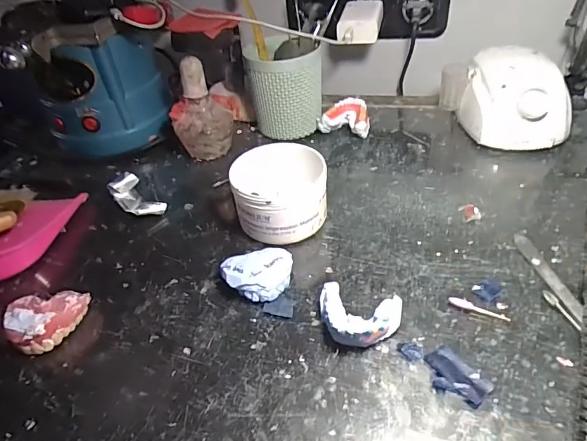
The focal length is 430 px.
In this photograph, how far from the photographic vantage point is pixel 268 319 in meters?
0.347

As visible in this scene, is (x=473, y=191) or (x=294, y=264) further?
(x=473, y=191)

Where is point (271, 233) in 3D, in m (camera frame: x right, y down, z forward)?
(-0.021, 0.012, 0.397)

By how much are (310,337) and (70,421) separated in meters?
0.178

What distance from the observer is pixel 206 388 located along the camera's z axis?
0.305 meters

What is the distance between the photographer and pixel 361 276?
1.226 ft

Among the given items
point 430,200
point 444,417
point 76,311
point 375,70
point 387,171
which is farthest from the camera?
point 375,70

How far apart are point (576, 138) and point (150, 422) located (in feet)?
1.766

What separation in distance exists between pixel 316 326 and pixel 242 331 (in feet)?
0.196

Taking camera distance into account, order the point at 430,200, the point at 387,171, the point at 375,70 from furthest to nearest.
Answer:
the point at 375,70 → the point at 387,171 → the point at 430,200

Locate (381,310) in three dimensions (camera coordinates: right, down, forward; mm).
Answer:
(67, 68, 323)

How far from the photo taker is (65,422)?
296mm

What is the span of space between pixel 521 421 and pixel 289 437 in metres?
0.148

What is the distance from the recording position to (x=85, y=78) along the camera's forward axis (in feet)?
1.631

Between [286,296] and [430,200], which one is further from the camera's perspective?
[430,200]

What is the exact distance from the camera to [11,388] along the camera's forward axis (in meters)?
0.320

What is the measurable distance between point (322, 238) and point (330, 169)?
4.66 inches

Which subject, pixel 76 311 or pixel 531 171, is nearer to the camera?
pixel 76 311

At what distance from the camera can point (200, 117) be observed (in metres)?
0.513

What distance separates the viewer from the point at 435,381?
29.5 centimetres

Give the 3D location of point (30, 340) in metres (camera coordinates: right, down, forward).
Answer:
(-0.202, 0.092, 0.327)

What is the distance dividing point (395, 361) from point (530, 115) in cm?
33.2

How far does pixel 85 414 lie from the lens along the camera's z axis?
30.1 centimetres
